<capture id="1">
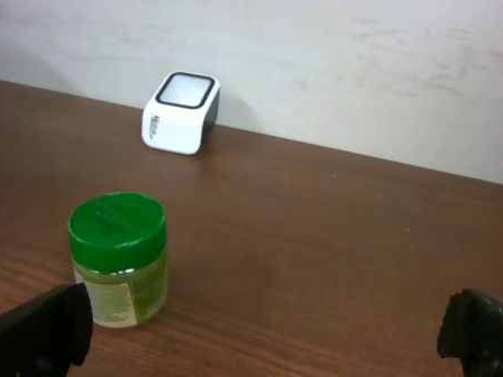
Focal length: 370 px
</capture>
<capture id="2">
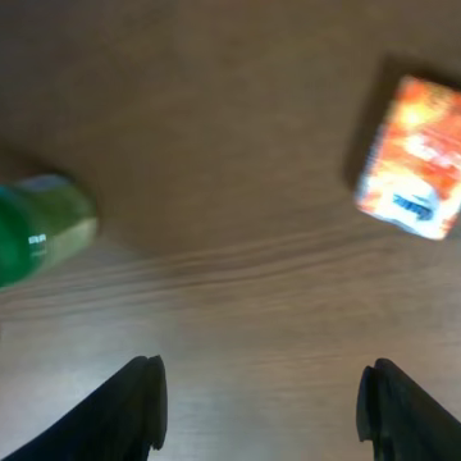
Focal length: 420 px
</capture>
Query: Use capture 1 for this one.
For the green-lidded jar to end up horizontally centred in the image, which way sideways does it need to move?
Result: Right.
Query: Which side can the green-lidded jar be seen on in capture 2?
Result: Left.
